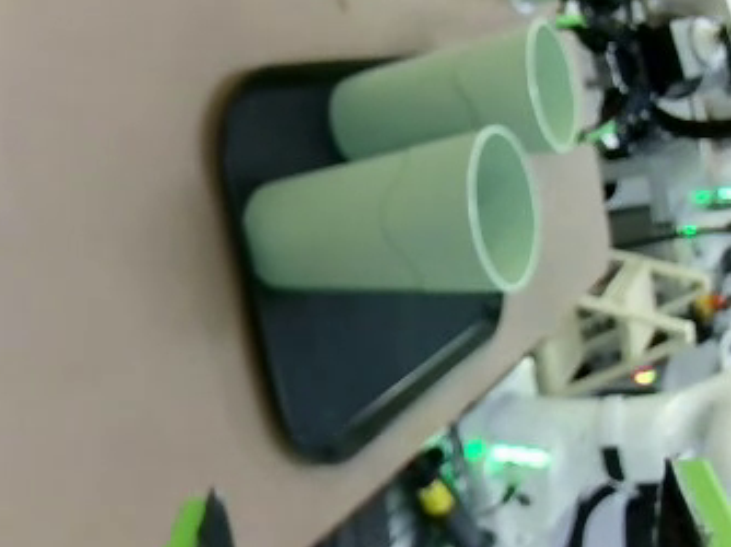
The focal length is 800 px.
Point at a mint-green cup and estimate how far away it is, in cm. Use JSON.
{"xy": [432, 217], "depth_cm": 39.3}
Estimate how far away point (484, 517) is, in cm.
94.1
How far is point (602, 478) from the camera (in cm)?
96.5
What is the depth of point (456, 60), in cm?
50.2
